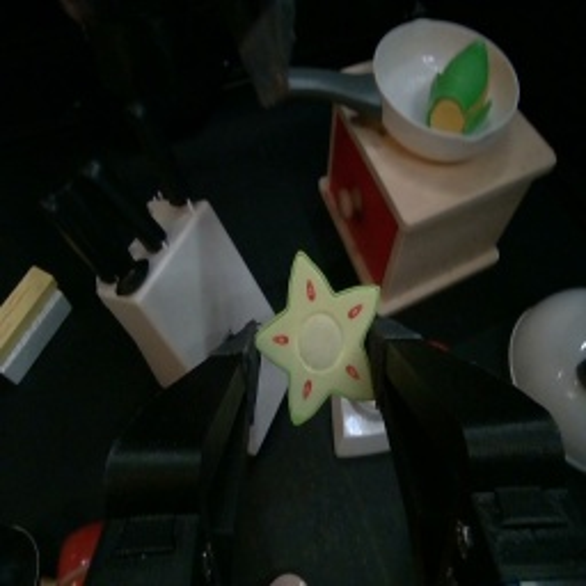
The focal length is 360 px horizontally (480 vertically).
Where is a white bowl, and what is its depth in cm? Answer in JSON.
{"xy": [408, 60], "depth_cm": 39.1}
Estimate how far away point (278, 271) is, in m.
0.43
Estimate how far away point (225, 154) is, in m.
0.53
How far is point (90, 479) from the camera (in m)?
0.33
